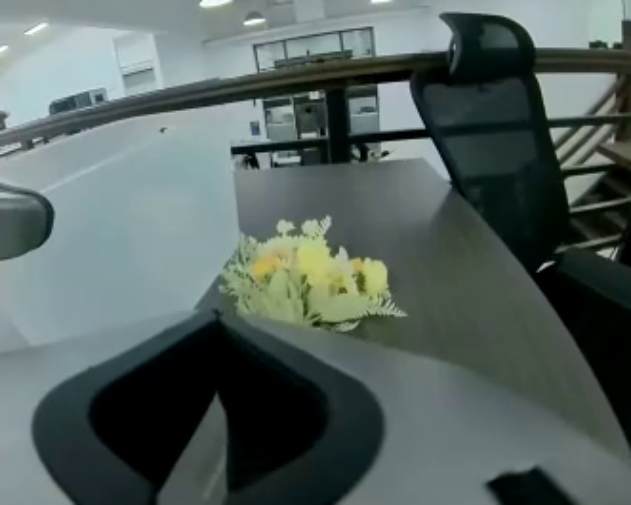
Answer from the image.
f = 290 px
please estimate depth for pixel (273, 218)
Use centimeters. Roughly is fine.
56 cm
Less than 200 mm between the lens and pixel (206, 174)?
no
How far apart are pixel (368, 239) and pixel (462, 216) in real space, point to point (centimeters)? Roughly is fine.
18 cm
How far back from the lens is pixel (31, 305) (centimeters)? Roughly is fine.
15 cm
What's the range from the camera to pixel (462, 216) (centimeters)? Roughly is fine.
52 cm
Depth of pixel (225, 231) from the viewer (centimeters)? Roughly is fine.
42 cm
